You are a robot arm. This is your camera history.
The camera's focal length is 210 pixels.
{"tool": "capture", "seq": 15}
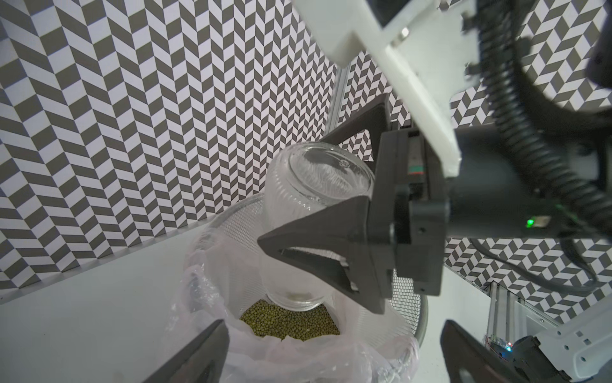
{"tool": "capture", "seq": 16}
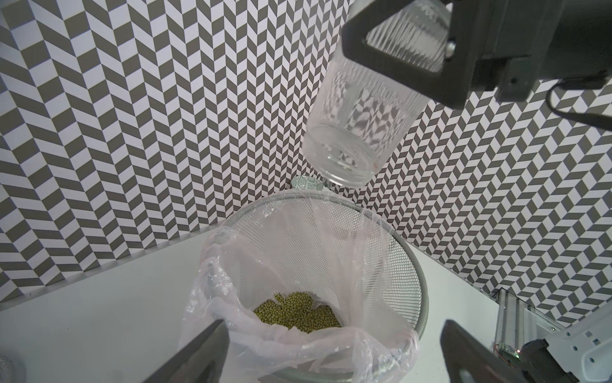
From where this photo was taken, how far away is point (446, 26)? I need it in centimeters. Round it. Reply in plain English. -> Around 11 centimetres.
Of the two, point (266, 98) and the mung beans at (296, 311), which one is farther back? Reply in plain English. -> The more distant is point (266, 98).
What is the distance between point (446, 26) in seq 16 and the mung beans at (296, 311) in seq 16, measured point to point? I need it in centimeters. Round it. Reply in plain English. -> About 40 centimetres, straight-line.
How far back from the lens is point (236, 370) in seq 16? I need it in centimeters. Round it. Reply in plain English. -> It's 15 centimetres away.
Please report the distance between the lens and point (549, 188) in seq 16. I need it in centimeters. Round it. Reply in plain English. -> Close to 51 centimetres.
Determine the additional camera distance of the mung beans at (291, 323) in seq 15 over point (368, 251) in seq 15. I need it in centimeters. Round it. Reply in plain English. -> Roughly 27 centimetres farther from the camera.
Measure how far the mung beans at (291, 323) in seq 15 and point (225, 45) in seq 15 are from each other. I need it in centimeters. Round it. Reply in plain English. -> About 50 centimetres apart.
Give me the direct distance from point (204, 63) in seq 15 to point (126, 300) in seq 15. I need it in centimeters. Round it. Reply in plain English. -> 44 centimetres
